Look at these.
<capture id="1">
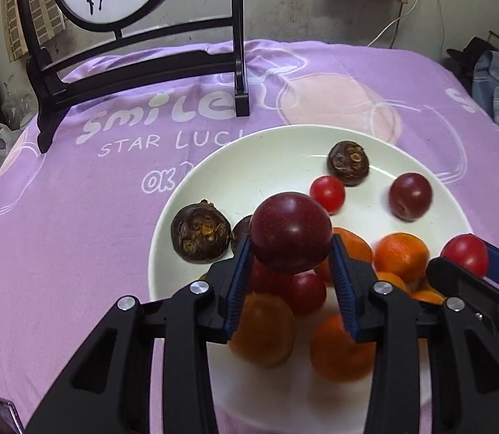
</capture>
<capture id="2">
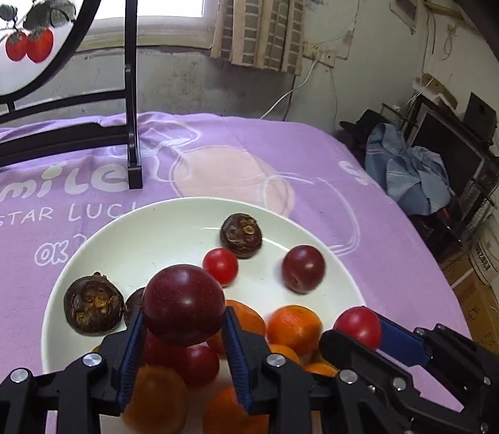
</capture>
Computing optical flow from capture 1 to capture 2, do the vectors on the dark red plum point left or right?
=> Left
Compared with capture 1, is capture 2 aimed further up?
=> Yes
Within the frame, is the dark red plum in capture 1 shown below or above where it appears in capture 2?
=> Above
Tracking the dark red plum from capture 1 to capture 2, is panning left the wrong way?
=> No
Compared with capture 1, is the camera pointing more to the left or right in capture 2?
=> Right
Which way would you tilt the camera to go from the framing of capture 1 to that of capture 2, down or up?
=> Up
